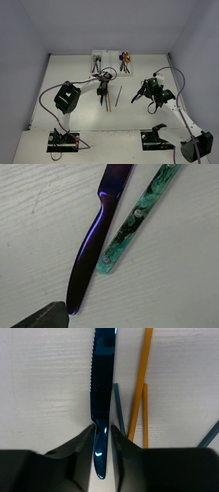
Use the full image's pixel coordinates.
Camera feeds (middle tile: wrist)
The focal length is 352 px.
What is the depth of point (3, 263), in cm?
30.1
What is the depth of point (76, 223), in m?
0.289
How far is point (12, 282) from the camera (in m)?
0.301
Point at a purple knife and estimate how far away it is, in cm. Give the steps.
Pixel: (119, 174)
Opposite edges: (101, 180), (124, 188)
Apparent size = √((124 − 101)² + (188 − 180)²) = 24 px
Actual size ≈ 1.9 cm
Distance = focal length × actual size ÷ apparent size = 352 × 1.9 ÷ 24 = 27.9 cm
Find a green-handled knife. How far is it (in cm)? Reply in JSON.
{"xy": [146, 209], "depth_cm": 27.5}
